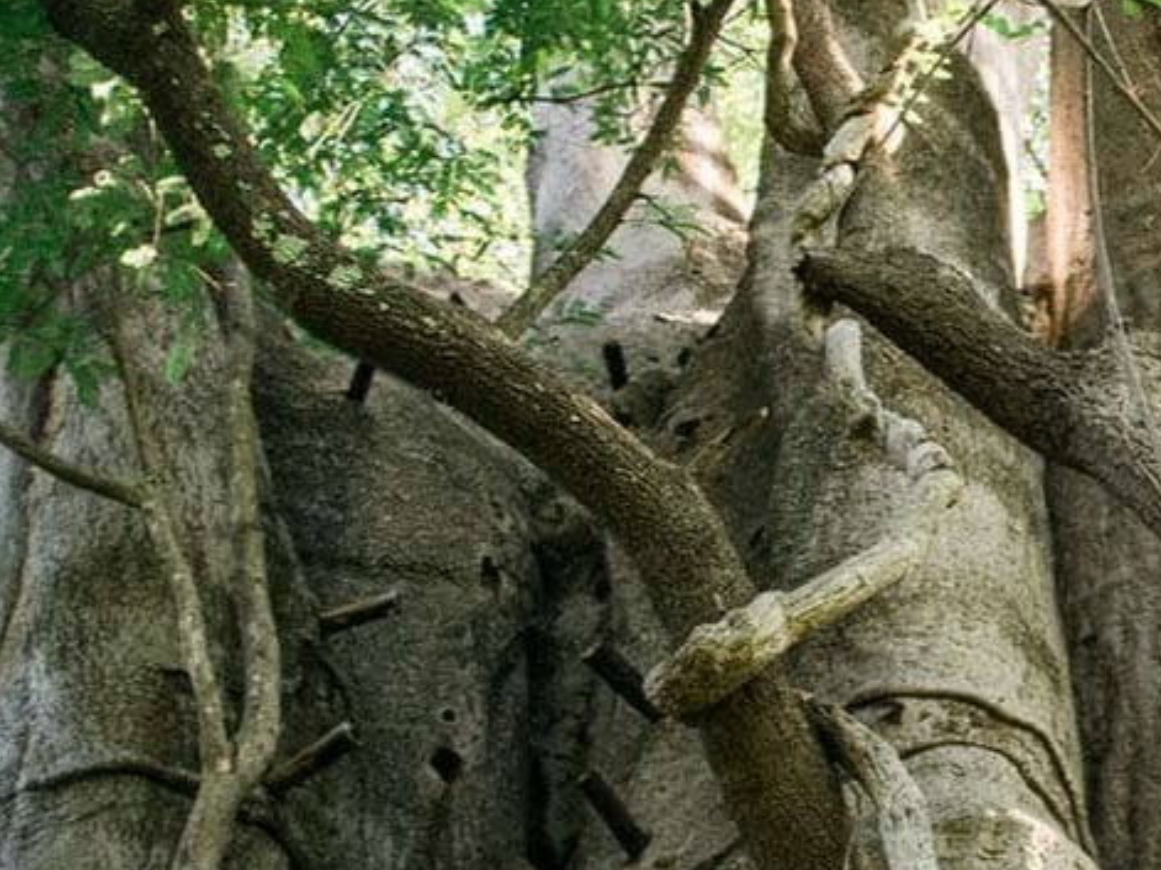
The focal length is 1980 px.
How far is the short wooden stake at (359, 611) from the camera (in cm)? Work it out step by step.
Edge pixels: (317, 626), (400, 598)
True size ≈ 16.4 cm
Size in the image = √((400 - 317)² + (626 - 598)²) = 88 px
Distance from the camera = focal length · true size / size in the image = 1980 · 16.4 / 88 = 369.0 cm
